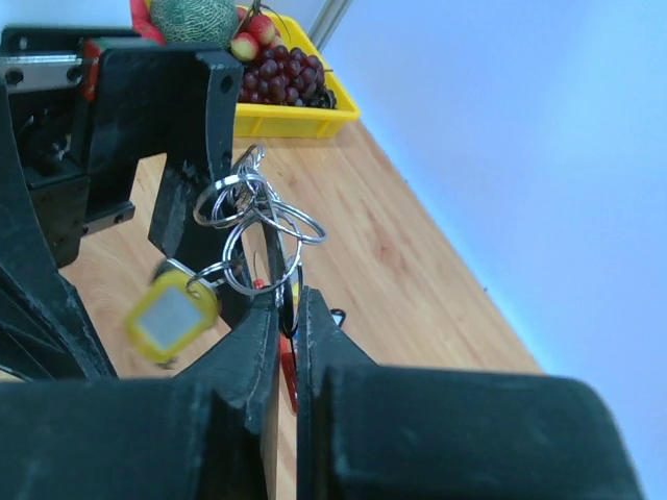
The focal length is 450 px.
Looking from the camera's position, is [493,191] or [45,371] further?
[493,191]

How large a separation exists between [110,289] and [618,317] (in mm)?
626

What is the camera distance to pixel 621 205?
603 millimetres

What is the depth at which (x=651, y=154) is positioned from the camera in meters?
0.573

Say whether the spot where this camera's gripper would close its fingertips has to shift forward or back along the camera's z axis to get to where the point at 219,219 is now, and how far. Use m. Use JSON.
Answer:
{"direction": "forward", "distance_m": 0.038}

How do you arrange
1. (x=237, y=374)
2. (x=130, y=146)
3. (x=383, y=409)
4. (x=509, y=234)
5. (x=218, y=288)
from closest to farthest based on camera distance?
1. (x=383, y=409)
2. (x=237, y=374)
3. (x=130, y=146)
4. (x=218, y=288)
5. (x=509, y=234)

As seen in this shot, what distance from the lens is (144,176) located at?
485 mm

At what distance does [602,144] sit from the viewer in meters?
0.605

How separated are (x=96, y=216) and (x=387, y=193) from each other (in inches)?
22.71

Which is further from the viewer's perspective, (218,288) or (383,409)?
(218,288)

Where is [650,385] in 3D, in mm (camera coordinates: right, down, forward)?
(406, 175, 617)

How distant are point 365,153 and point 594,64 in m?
0.334

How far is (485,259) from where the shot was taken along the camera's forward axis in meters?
0.740

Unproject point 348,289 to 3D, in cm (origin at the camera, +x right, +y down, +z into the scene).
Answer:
(1.7, 4.8, 56.1)

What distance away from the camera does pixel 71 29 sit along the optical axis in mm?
134

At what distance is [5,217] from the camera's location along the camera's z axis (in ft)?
0.380

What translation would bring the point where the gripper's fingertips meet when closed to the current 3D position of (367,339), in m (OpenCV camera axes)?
(0.060, 0.087, 0.381)

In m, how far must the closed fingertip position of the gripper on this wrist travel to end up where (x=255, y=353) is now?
0.058

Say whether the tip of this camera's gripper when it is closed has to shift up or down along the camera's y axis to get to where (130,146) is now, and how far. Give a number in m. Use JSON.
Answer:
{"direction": "up", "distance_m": 0.059}

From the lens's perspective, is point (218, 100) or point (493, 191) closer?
point (218, 100)

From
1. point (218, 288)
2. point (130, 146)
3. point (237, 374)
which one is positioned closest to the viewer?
point (237, 374)

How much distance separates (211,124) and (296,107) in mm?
458

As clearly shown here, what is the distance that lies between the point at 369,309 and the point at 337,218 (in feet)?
0.465

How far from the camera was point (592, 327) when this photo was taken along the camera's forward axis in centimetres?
65.1

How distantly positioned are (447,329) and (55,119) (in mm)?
553

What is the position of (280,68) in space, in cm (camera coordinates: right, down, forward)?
(-7.2, -24.8, 60.2)

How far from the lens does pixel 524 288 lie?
0.705 meters
